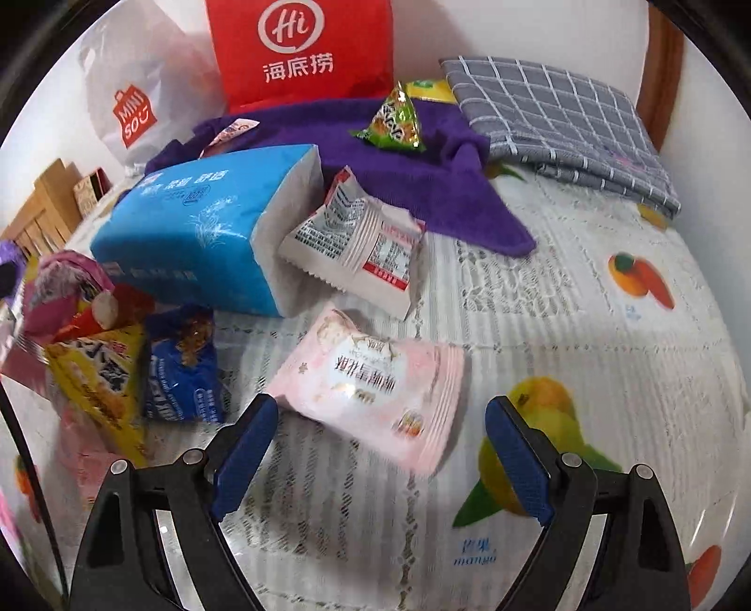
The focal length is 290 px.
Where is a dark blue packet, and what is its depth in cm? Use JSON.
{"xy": [183, 389], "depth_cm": 10.3}
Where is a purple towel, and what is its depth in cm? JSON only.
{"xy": [441, 185], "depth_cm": 15.6}
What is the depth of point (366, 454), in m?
0.105
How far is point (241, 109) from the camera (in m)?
0.289
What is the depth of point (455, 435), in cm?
10.8
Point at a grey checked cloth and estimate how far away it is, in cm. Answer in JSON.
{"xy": [567, 124], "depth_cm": 24.3}
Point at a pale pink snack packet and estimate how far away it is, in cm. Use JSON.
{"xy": [387, 393], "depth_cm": 10.6}
